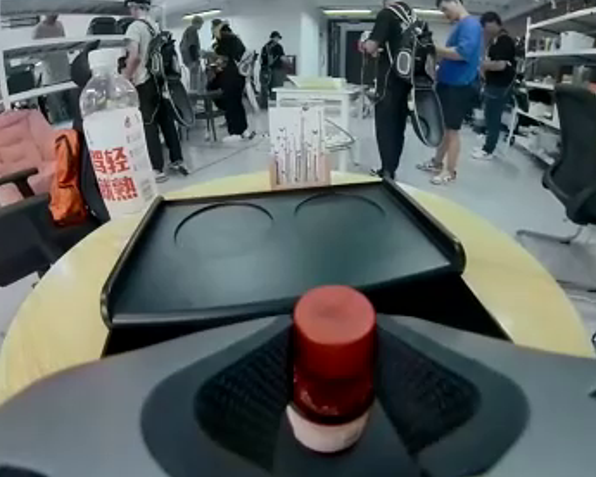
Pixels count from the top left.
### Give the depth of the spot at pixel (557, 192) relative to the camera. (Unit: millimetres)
About 931 mm

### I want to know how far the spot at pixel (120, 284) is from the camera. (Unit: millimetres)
About 159 mm

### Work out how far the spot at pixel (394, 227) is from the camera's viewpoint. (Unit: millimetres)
About 213 mm

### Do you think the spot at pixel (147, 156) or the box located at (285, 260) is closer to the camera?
The box located at (285, 260)

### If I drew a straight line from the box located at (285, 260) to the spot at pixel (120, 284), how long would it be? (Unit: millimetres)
About 112 mm

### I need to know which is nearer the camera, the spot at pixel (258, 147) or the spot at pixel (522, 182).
The spot at pixel (522, 182)

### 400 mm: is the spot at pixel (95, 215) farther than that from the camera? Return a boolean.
True

